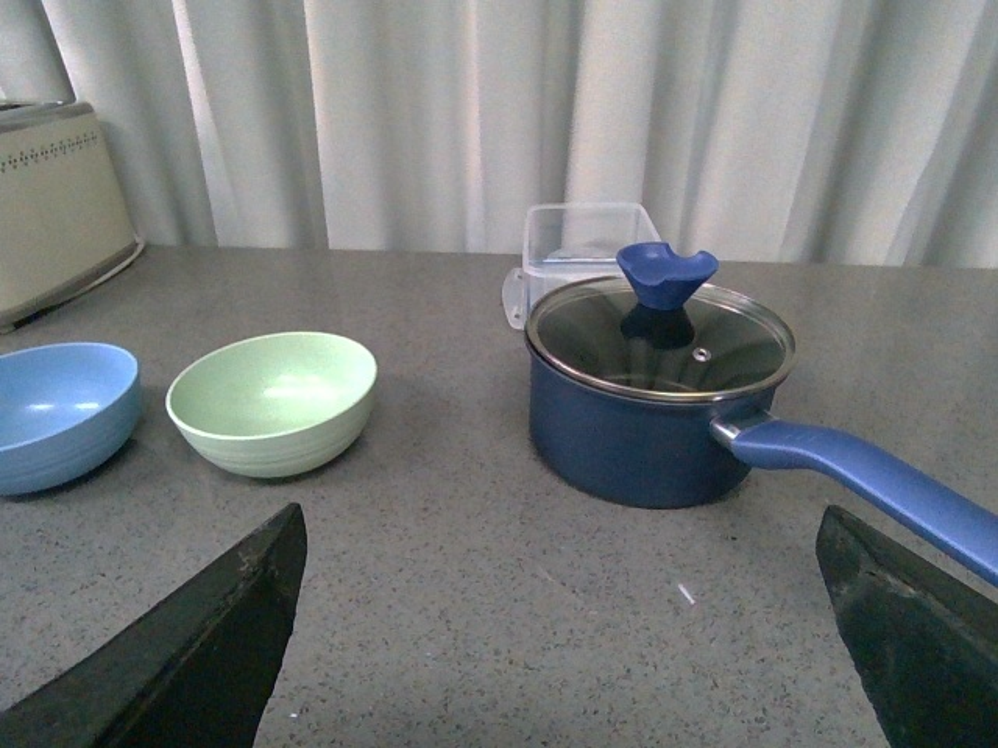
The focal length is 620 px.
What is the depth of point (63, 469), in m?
0.377
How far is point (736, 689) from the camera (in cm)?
28.1
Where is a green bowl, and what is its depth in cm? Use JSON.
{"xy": [272, 402], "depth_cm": 46.0}
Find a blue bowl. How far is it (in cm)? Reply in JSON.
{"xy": [58, 412], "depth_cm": 44.9}
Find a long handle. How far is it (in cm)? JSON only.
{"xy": [875, 485], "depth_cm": 25.8}
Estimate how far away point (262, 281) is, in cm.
69.7
